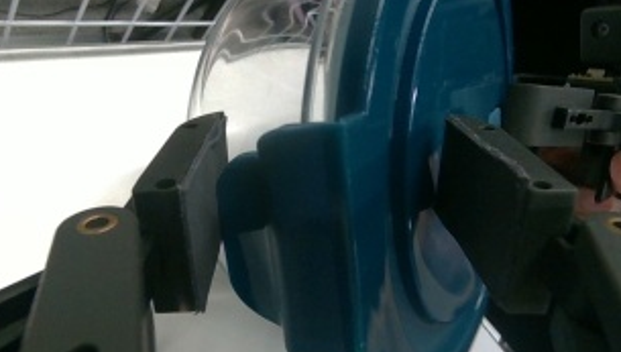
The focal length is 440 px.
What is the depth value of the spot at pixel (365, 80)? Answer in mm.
Estimated at 92 millimeters.

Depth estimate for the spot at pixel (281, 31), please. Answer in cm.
It's about 13.3 centimeters away.

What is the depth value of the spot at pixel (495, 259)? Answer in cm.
Depth: 9.0 centimeters.

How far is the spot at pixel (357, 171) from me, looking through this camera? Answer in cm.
I'd estimate 8.8 centimeters.

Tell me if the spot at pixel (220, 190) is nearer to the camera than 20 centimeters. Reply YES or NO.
YES

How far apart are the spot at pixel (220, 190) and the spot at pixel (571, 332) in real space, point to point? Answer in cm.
They're about 7.1 centimeters apart.

